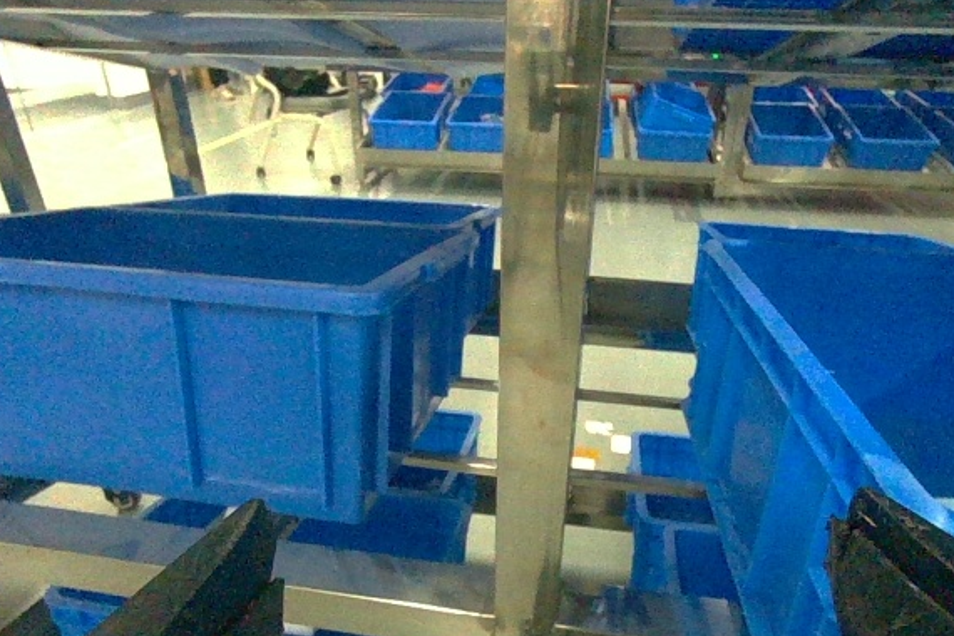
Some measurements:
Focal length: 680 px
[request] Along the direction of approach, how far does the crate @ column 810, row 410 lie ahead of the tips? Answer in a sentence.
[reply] Only counting the approach direction, the crate @ column 810, row 410 is forward of the fingertip plane by 19.7 centimetres.
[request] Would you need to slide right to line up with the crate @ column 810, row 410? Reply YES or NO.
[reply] YES
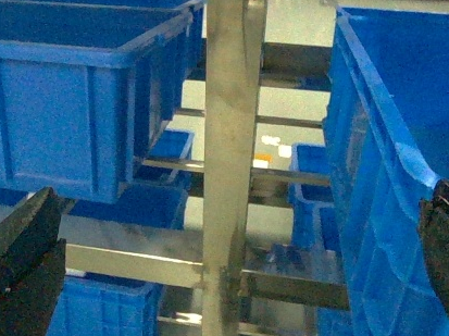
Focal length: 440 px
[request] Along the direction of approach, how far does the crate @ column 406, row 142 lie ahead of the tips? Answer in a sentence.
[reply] Only counting the approach direction, the crate @ column 406, row 142 is forward of the fingertip plane by 15.6 centimetres.
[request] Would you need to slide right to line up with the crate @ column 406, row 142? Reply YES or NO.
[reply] YES
